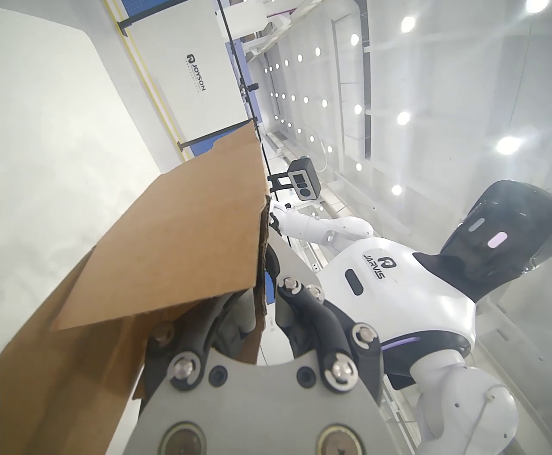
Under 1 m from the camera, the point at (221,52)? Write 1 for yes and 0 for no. 0
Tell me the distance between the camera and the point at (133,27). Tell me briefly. Approximately 2.15 m.
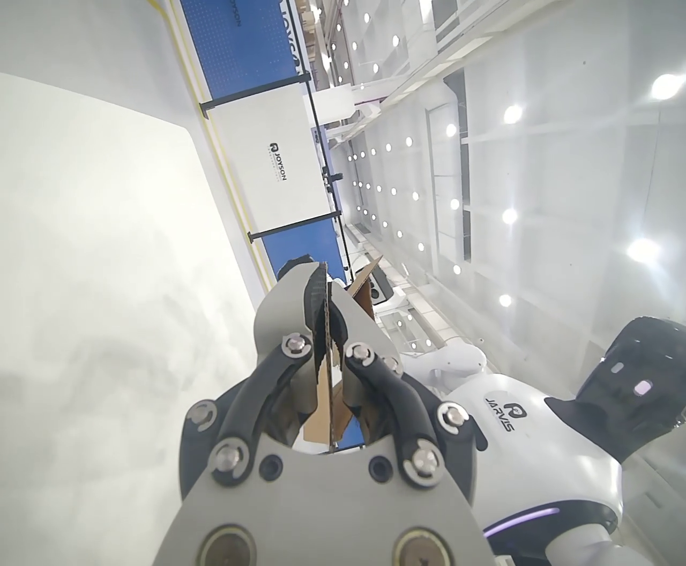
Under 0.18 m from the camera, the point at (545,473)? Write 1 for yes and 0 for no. 0
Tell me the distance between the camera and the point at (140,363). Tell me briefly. Approximately 0.31 m.
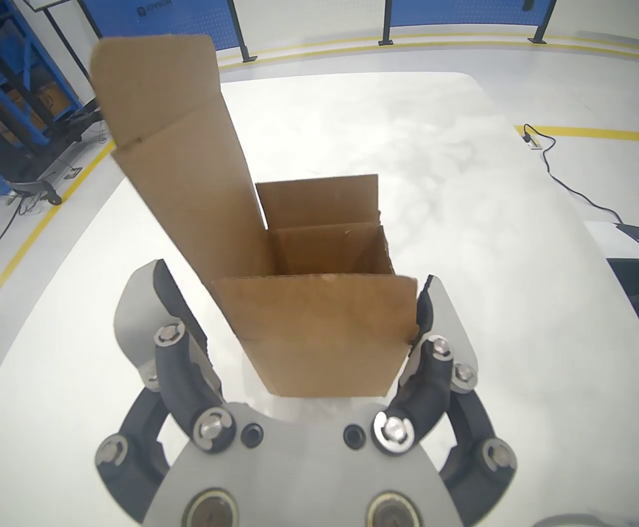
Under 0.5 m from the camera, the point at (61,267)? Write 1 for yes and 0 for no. 1
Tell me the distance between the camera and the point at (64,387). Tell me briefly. Approximately 0.19 m.
